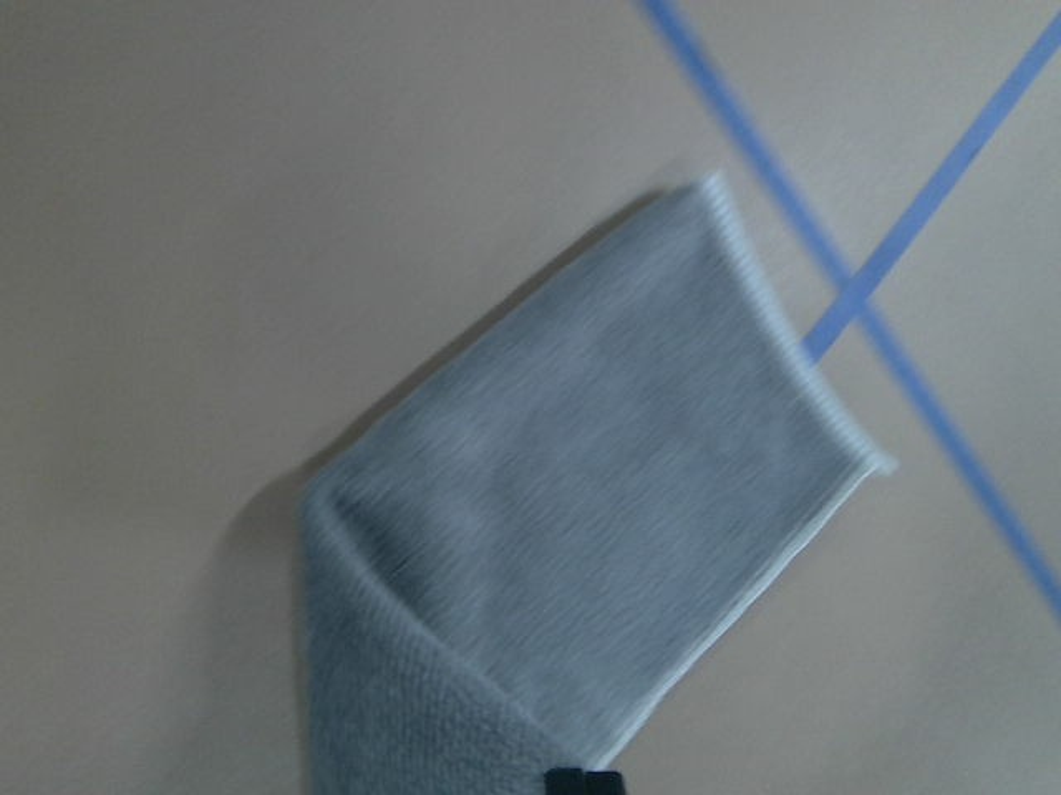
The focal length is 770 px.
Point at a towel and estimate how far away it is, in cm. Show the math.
Location: (536, 542)
Edges: (311, 740), (798, 341)
Size in pixels = √((798 − 311)² + (740 − 341)²) = 630 px
True size ≈ 19.5 cm
Depth = focal length × true size ÷ size in pixels = 770 × 19.5 ÷ 630 = 23.8 cm
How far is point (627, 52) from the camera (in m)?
0.238
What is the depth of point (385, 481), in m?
0.210
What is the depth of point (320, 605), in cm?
20.4
